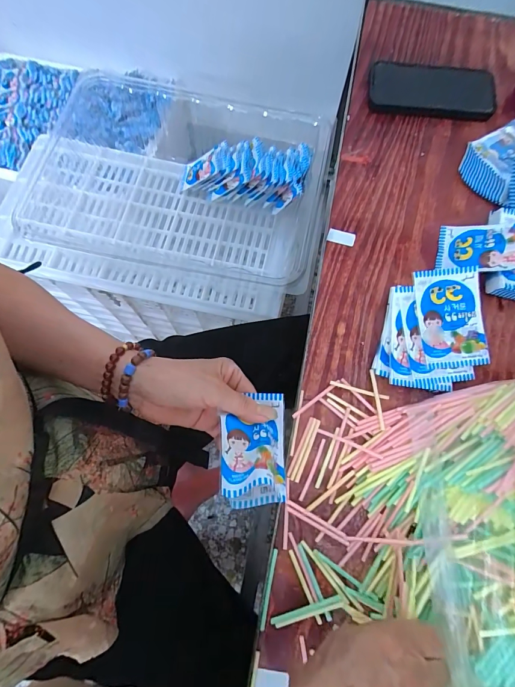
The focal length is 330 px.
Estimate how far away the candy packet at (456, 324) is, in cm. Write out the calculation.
Edges: (446, 269), (459, 366)
True size across the line of sight: about 10.3 cm
Apparent size = sqrt((459 - 446)^2 + (366 - 269)^2) = 98 px
Depth = focal length * true size / apparent size = 330 * 10.3 / 98 = 34.7 cm
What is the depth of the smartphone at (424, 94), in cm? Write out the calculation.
Edges: (367, 86), (495, 96)
True size across the line of sight: about 17.3 cm
Apparent size = sqrt((495 - 367)^2 + (96 - 86)^2) = 128 px
Depth = focal length * true size / apparent size = 330 * 17.3 / 128 = 44.6 cm
